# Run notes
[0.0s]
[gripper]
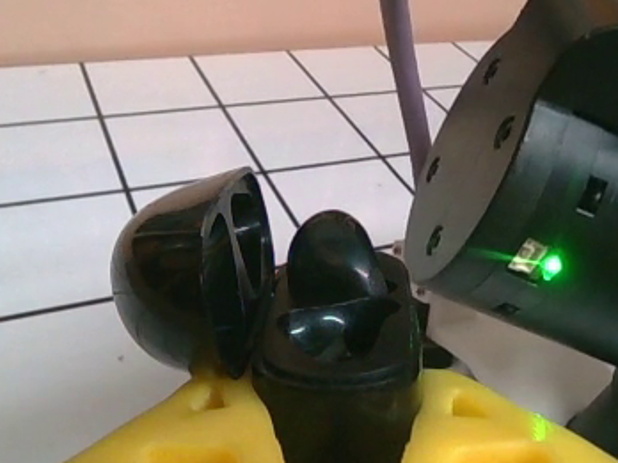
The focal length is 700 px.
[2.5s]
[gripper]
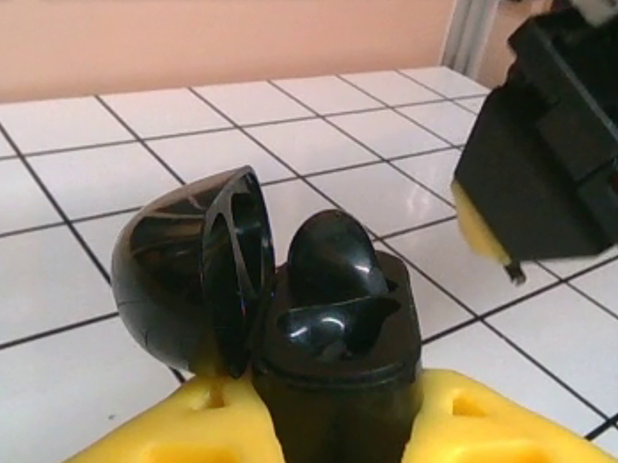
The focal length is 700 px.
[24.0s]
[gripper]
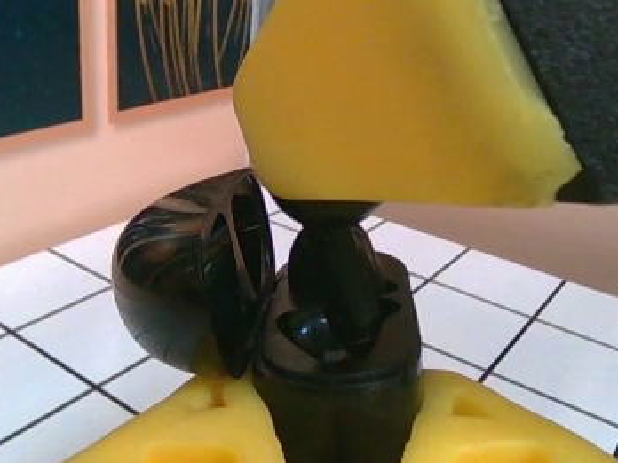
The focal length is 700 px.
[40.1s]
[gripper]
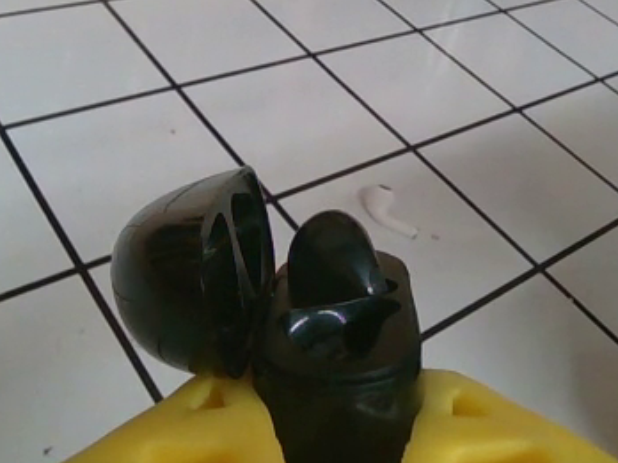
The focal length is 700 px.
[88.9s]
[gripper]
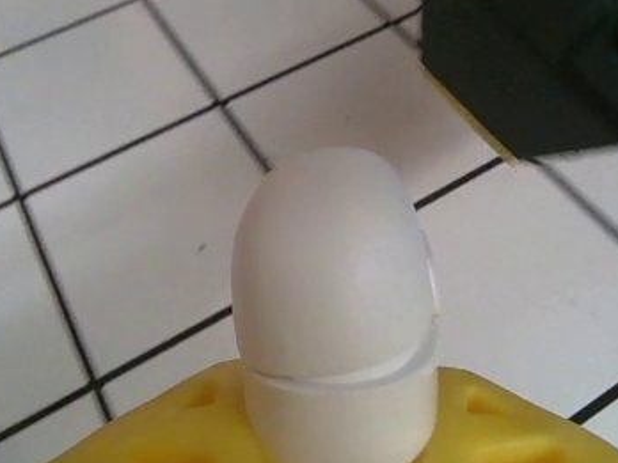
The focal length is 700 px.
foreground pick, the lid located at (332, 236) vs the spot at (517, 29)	The lid located at (332, 236)
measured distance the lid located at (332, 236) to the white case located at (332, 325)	0.8 cm
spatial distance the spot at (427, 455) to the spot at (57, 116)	30.7 cm
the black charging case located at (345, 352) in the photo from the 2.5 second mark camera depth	9.0 cm
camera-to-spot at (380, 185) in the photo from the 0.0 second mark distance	52.4 cm
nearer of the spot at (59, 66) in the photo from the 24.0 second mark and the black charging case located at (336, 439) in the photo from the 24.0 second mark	The black charging case located at (336, 439) in the photo from the 24.0 second mark
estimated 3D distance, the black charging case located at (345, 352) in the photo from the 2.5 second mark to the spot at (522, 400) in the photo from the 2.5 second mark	35.0 cm
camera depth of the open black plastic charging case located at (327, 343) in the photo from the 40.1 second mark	8.8 cm
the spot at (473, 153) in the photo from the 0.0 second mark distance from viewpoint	13.7 cm
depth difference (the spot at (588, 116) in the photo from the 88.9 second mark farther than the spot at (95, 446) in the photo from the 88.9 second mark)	6.3 cm
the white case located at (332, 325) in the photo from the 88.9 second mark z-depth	6.5 cm
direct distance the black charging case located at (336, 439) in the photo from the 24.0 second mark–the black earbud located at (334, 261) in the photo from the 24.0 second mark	2.1 cm
